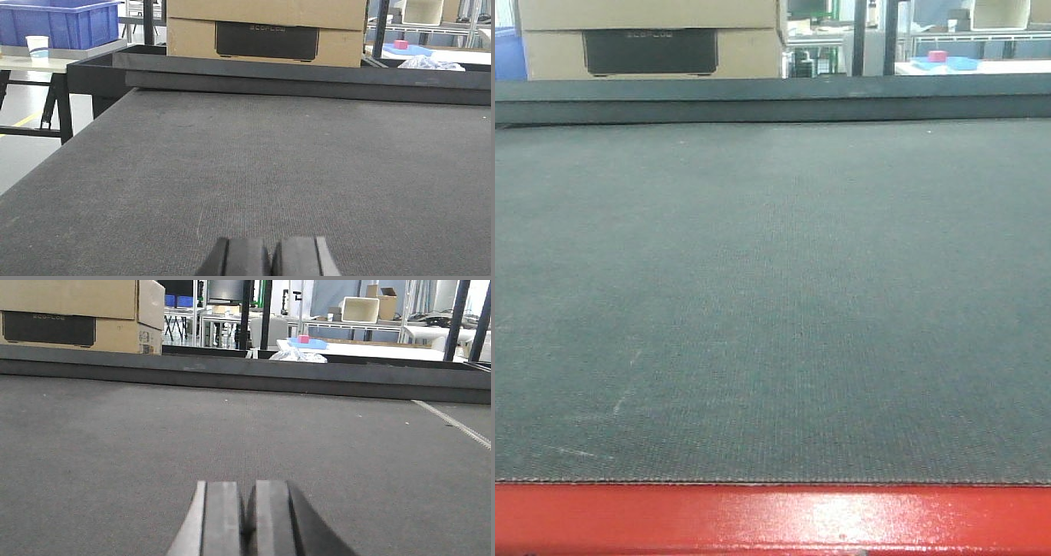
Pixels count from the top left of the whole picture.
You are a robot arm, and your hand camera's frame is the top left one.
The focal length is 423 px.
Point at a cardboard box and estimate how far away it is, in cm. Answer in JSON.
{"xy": [265, 15], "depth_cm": 94.4}
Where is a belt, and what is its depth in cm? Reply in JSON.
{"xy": [342, 155], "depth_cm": 64.0}
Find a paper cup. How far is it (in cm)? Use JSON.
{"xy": [37, 46], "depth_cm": 136.4}
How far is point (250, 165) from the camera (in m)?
0.58
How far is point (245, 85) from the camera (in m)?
0.96
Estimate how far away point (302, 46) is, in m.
0.97
